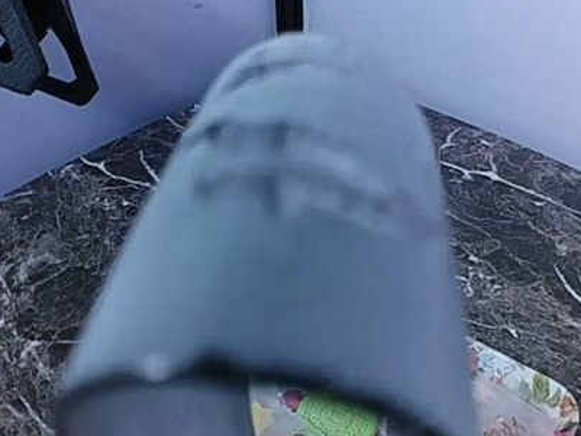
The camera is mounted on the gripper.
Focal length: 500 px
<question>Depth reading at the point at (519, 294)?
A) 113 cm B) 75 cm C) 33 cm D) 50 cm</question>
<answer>C)</answer>
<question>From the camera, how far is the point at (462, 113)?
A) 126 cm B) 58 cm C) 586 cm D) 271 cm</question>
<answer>B)</answer>
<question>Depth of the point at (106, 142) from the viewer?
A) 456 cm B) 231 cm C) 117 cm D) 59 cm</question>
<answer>D)</answer>
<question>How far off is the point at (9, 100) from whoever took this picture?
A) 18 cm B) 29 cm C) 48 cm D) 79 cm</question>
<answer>C)</answer>
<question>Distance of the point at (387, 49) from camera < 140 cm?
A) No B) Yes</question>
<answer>B)</answer>
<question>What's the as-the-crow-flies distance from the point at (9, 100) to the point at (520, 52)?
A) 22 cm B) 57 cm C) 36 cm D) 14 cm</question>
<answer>B)</answer>
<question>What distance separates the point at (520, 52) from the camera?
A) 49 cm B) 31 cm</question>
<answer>A)</answer>
